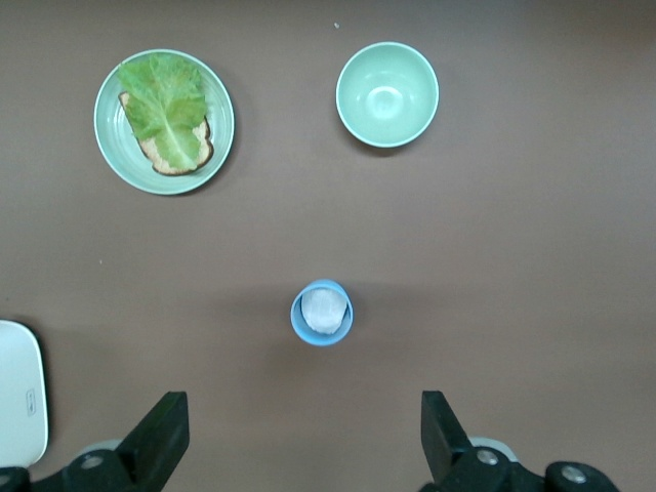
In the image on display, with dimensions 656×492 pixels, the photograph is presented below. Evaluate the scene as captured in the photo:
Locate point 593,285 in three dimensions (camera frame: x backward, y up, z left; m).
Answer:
(-0.594, -0.053, -0.396)

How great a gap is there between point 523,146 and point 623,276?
0.250 m

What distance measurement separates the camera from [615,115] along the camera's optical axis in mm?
568

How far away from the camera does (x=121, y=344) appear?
24.25 inches

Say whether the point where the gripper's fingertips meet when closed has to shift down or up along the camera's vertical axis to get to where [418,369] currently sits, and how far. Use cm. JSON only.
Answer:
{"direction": "down", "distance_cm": 12.2}

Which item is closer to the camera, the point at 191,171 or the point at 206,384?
the point at 191,171

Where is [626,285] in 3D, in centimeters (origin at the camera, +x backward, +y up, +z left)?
(-59.4, -5.3, -44.6)

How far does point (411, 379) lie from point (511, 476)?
541mm

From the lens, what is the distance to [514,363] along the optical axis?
609 mm

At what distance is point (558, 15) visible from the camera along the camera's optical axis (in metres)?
0.554

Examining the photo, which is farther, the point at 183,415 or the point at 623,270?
the point at 623,270

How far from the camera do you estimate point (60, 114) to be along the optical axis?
1.902ft

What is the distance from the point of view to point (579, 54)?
0.559 meters

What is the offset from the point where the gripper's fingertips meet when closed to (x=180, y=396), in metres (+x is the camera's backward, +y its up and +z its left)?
(0.016, 0.007, 0.046)

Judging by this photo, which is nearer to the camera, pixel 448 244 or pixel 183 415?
pixel 183 415

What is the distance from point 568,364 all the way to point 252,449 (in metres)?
0.512

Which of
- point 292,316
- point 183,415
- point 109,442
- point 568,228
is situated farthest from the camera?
point 109,442

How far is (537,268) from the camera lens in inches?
23.34

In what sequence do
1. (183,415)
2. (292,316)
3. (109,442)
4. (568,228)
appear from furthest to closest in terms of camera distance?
(109,442)
(568,228)
(292,316)
(183,415)

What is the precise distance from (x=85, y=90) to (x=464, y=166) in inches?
22.26

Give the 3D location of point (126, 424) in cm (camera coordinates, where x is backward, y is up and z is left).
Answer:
(-63.0, -27.9, 32.7)

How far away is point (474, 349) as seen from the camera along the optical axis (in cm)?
60.8

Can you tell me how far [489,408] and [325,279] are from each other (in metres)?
0.328

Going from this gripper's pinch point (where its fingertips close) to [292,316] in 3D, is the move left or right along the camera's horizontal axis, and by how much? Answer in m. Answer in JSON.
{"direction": "left", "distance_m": 0.042}

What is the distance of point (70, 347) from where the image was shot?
2.027ft

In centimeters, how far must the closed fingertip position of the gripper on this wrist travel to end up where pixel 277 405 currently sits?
49.8

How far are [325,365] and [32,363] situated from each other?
441mm
